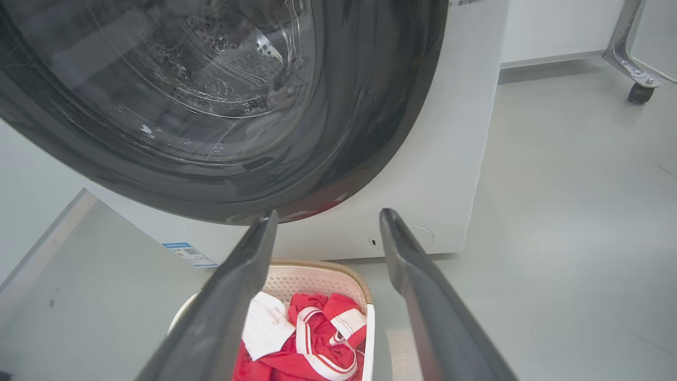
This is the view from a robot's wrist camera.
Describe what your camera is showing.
My open gripper is pointed toward a basket of red and white clothes on a pale floor, in front of a white front-loading washing machine with a dark round door.
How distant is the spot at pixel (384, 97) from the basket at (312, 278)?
29.9 centimeters.
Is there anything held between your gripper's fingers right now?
No, my gripper is open and isn't holding anything.
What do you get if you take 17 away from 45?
28
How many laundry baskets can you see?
I can see one laundry basket.
